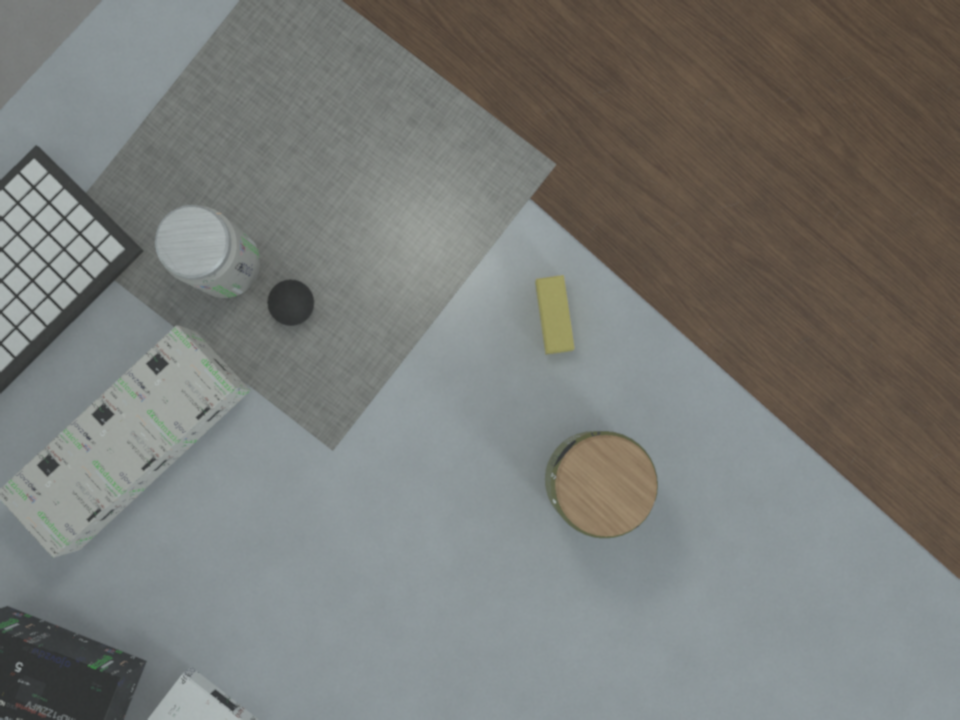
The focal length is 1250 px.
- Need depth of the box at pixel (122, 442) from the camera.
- 1011 mm
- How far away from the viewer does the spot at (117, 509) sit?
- 1053 mm
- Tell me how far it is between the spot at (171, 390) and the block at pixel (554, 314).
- 322 mm
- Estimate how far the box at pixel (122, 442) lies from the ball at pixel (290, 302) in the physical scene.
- 177 mm
